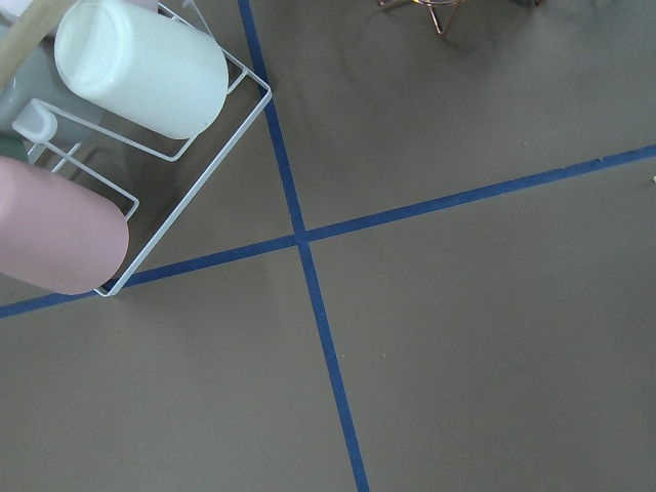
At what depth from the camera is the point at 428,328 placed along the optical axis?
1.349 feet

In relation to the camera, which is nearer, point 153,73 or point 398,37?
point 153,73

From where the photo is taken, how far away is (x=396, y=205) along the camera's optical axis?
415 mm

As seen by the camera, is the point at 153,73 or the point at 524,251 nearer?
the point at 153,73

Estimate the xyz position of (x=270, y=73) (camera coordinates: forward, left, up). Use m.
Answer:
(0.420, 0.051, 0.155)

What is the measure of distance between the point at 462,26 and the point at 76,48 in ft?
1.02

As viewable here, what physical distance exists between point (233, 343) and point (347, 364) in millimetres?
101

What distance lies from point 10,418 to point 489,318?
1.400 ft

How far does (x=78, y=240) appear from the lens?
30.8 centimetres

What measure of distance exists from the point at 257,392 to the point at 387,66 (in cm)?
30.6

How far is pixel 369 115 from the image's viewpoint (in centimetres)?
41.7

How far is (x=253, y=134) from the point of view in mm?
419

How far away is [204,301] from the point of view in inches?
16.36

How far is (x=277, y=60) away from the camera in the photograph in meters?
0.42

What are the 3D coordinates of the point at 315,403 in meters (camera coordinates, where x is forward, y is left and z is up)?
(0.411, 0.012, -0.133)

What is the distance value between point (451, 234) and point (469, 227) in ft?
0.06

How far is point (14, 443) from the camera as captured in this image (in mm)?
415

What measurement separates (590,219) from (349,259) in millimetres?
211

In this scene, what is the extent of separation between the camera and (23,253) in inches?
11.01

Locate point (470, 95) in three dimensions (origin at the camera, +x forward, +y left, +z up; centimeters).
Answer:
(41.5, -12.4, 13.3)
